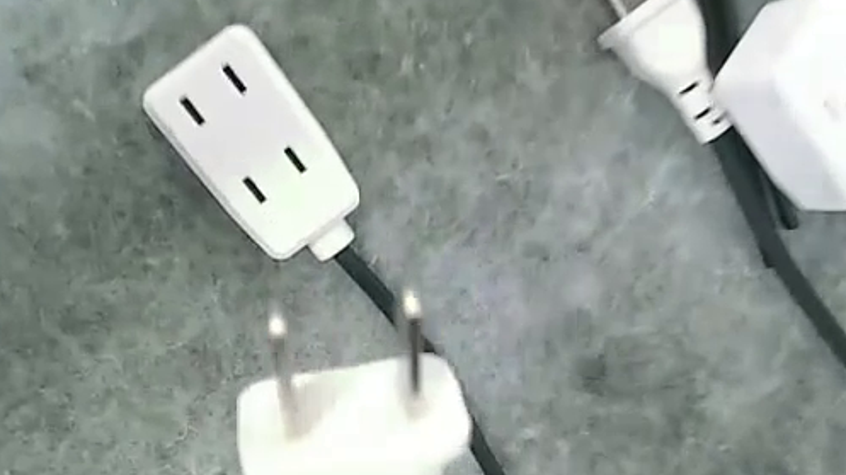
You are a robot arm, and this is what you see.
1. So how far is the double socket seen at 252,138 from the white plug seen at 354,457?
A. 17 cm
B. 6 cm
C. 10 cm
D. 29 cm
C. 10 cm
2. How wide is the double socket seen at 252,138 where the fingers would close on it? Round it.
3 cm
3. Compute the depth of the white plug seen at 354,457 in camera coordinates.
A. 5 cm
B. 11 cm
B. 11 cm
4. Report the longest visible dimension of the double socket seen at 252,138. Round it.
5 cm
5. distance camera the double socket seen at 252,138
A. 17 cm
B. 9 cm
A. 17 cm
